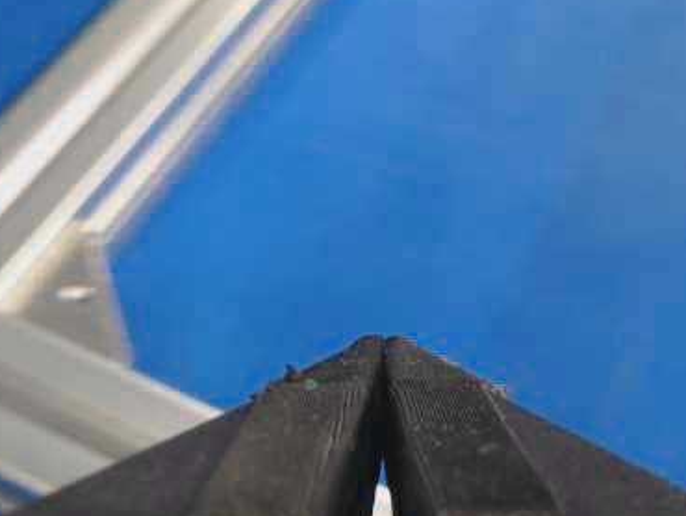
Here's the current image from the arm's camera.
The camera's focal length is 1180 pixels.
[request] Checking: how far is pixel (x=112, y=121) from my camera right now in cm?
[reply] 28.0
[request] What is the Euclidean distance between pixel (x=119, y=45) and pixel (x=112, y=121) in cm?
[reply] 2.4
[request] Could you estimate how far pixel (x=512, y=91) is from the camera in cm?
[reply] 31.9
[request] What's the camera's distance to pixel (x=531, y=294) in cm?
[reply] 27.7
